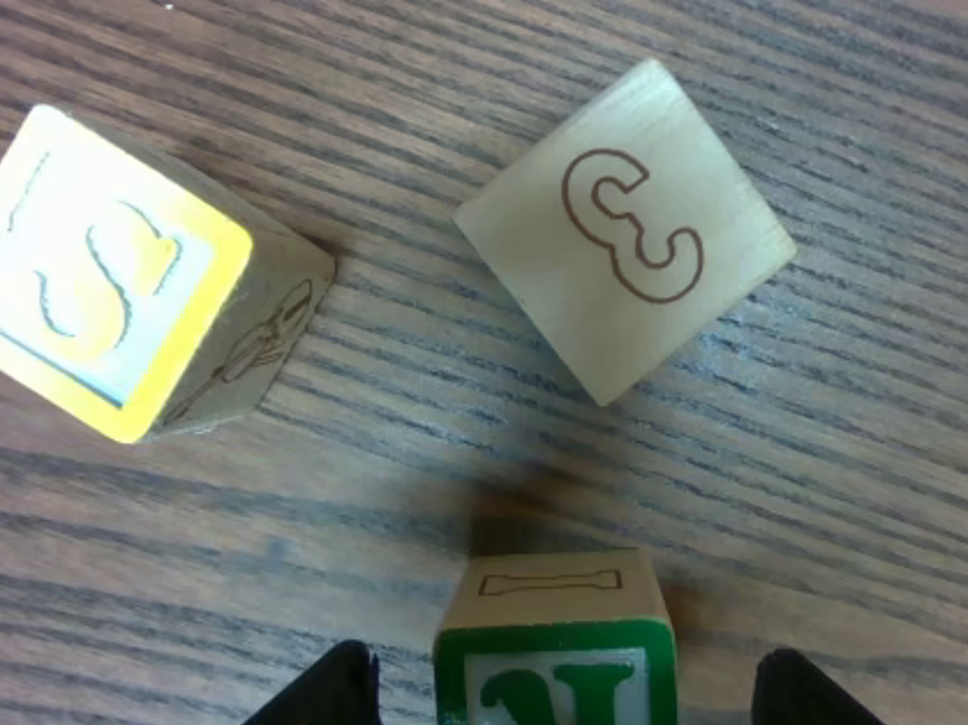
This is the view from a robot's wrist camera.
the yellow cube near (125,287) distance along gripper axis	0.013 meters.
the picture cube near (553,654) side-to-side offset	Left 0.003 meters.
lateral gap to the yellow cube near (125,287)	Left 0.053 meters.
